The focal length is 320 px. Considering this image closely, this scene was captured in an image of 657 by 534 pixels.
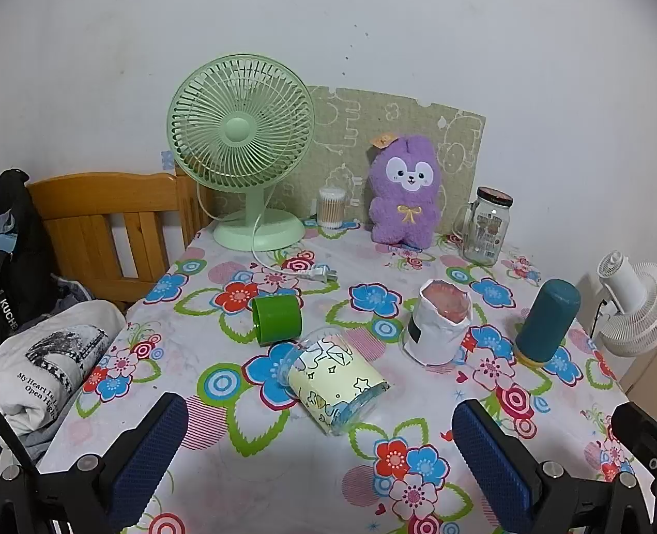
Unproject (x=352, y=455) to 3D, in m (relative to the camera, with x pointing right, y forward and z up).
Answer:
(0.022, 0.232, -0.157)

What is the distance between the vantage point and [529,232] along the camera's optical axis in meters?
0.676

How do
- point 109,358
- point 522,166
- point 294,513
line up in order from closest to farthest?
point 294,513
point 109,358
point 522,166

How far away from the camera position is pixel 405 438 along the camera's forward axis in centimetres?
24.9

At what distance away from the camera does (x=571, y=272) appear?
2.351 ft

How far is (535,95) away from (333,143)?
0.475 meters

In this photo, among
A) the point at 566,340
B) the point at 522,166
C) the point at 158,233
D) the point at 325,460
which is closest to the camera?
the point at 325,460

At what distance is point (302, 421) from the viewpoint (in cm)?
25.9

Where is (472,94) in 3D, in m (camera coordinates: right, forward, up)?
(0.296, 0.540, 0.366)

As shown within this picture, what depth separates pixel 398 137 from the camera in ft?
1.891

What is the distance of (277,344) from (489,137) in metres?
0.596

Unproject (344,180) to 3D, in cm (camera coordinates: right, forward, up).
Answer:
(3.4, 64.7, 18.1)

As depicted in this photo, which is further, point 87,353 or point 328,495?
point 87,353

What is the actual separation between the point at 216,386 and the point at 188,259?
0.274 m

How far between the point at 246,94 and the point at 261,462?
43.2cm

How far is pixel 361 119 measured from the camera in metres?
0.584

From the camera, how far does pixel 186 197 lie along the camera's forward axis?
2.019 feet

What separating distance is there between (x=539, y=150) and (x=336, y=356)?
0.681 meters

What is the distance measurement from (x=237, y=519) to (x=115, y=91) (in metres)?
0.802

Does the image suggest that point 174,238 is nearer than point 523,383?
No

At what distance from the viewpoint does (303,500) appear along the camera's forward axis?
0.633ft

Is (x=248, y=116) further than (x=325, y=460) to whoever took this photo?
Yes

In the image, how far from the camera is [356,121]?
0.586 m
